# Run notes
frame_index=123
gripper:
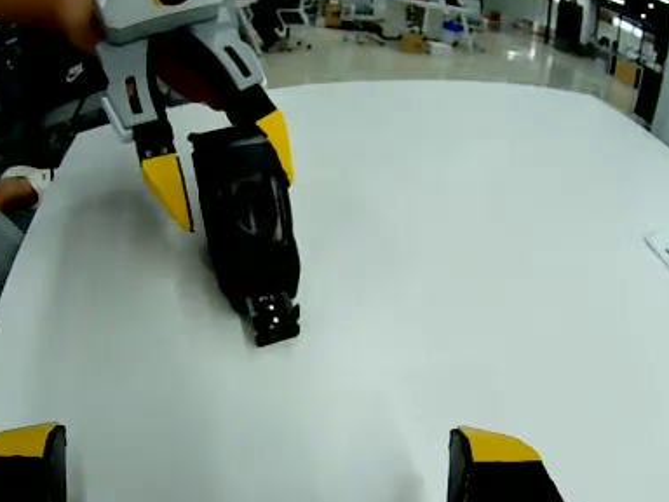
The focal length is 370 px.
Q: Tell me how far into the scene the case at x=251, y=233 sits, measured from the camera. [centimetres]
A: 18.2
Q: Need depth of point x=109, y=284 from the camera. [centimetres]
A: 21.3
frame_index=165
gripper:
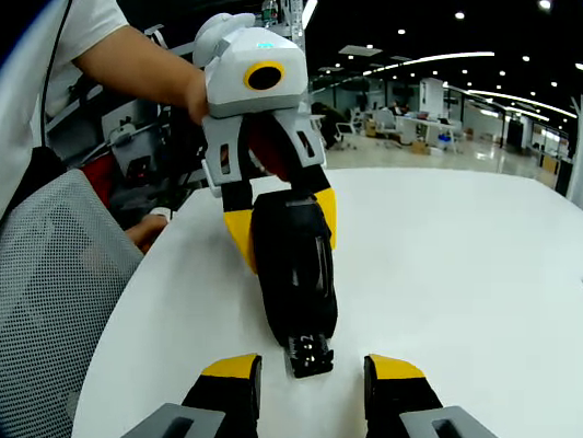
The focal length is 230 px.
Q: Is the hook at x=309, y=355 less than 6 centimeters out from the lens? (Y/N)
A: N
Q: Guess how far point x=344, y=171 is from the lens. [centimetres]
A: 49.8
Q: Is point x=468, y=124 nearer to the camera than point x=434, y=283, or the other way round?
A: point x=434, y=283
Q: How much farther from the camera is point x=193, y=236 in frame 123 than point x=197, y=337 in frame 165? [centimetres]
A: 10.4
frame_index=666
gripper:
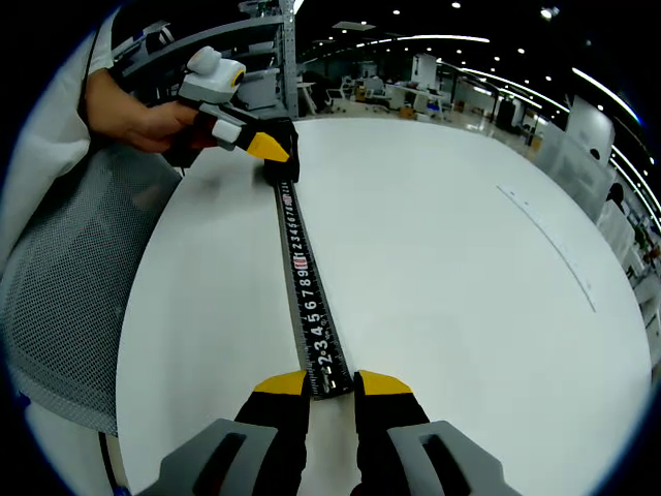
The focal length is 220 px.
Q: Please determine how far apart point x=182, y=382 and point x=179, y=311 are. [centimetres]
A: 6.3
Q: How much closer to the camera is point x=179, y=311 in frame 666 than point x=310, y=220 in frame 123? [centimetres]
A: 11.6
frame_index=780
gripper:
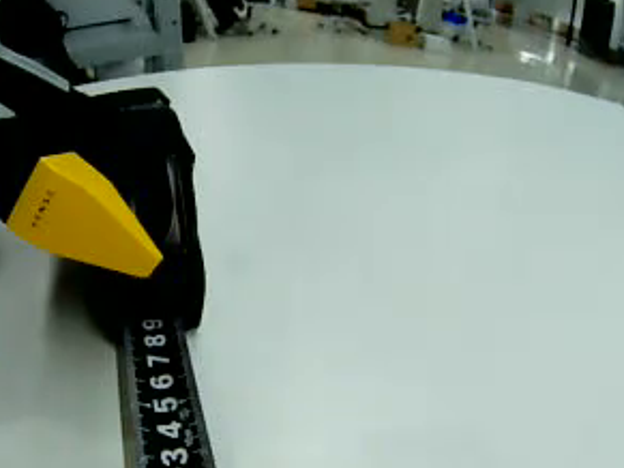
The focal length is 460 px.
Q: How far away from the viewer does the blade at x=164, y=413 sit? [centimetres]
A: 12.9
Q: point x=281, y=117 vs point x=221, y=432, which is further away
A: point x=281, y=117
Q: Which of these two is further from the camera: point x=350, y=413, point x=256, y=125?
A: point x=256, y=125
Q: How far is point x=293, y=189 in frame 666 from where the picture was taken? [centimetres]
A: 25.5
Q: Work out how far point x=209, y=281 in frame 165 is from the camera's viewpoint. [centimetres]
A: 21.5
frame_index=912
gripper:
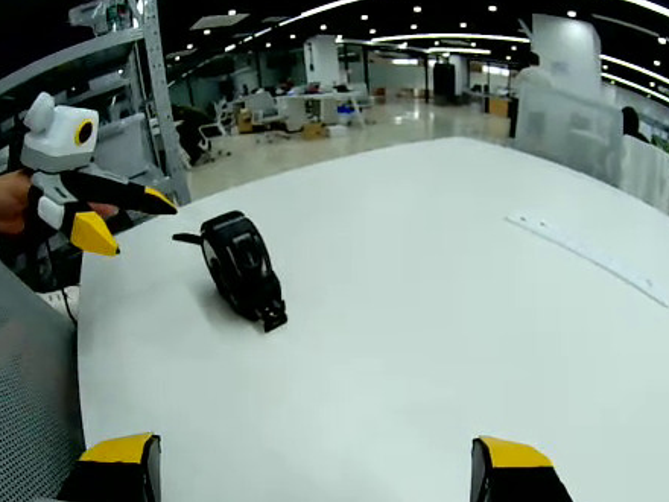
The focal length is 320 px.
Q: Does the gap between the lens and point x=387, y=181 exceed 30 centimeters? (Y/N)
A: Y
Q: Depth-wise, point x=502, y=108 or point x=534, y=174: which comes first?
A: point x=534, y=174
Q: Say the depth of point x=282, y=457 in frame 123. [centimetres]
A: 14.3
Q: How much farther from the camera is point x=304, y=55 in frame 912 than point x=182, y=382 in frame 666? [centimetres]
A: 519.6
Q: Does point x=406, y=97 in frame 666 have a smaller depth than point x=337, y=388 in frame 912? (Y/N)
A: N
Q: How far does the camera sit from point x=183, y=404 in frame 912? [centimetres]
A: 20.2
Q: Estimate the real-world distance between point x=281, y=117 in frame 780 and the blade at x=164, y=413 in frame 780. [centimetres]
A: 30.0
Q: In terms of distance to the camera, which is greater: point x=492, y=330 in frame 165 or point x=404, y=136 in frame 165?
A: point x=404, y=136 in frame 165
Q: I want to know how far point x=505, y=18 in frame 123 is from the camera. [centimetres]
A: 438.2
